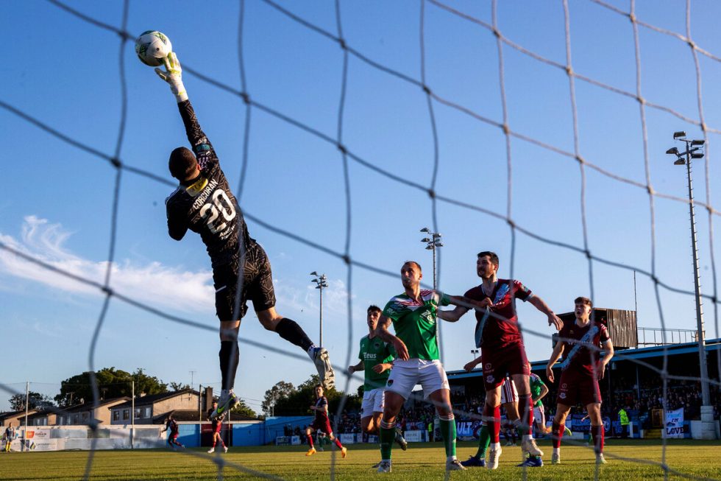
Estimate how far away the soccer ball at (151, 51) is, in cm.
513.7
